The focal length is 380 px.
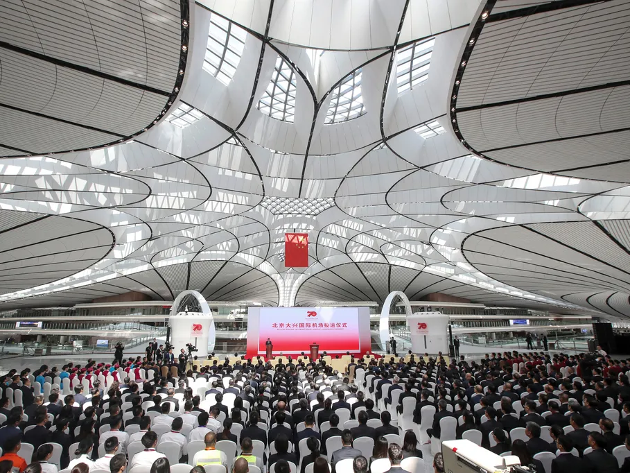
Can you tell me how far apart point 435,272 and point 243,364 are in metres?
33.2

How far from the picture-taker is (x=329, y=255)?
1820 inches

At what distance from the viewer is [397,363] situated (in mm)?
21522

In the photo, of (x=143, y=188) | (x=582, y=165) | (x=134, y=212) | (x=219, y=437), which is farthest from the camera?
(x=134, y=212)

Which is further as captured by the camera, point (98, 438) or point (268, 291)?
point (268, 291)

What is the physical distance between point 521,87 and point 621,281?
104ft

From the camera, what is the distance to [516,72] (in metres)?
7.21

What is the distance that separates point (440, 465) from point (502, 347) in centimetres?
4544

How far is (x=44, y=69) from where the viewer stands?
6.95 m

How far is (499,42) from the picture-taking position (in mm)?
6429

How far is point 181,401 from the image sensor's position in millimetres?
11785

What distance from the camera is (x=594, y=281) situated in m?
33.6

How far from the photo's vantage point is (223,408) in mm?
9544

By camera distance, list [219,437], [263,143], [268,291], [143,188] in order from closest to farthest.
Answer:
[219,437], [263,143], [143,188], [268,291]

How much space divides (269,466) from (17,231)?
1999 centimetres

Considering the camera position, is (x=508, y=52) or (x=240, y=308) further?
(x=240, y=308)

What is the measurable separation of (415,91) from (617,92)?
5.76m

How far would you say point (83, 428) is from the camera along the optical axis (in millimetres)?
7241

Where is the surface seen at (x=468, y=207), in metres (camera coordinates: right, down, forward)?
(8.92, -1.67, 22.07)

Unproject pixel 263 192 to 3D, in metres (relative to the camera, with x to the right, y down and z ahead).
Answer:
(-2.94, -2.52, 21.74)

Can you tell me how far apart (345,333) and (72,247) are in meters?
21.6

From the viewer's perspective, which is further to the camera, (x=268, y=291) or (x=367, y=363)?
(x=268, y=291)

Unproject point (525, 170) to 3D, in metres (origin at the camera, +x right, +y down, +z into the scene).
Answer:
(7.73, -2.43, 13.98)
